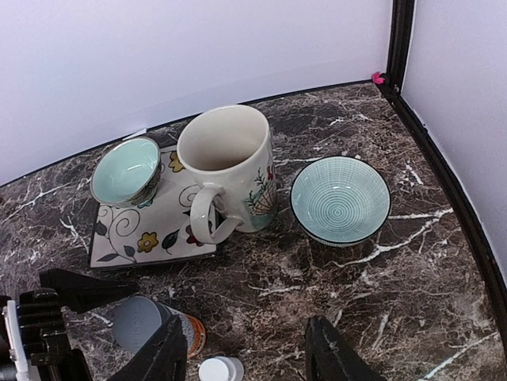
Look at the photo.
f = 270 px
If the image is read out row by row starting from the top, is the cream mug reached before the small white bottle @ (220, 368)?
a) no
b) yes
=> b)
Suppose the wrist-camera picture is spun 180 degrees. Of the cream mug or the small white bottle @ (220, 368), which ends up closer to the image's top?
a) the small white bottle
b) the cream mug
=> a)
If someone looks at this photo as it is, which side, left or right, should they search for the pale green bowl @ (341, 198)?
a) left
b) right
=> b)
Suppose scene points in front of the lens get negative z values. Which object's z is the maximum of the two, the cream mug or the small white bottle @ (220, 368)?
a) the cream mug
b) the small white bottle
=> b)
